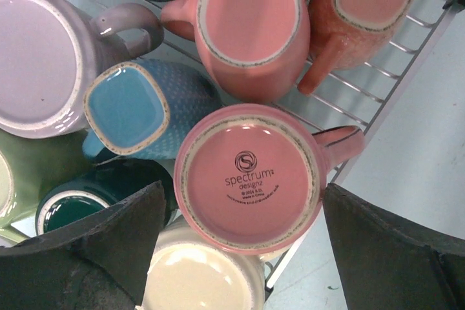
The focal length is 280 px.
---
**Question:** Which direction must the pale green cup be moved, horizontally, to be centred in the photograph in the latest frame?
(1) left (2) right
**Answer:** 2

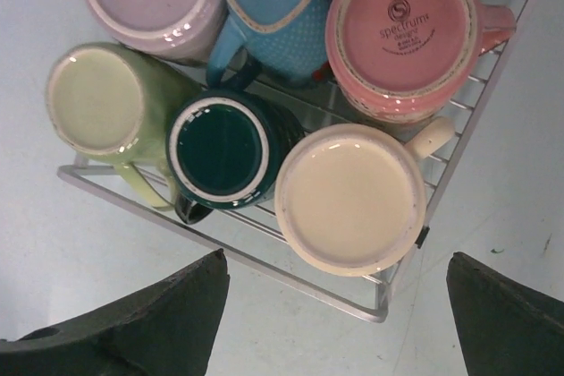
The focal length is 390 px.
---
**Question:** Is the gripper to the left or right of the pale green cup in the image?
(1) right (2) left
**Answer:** 1

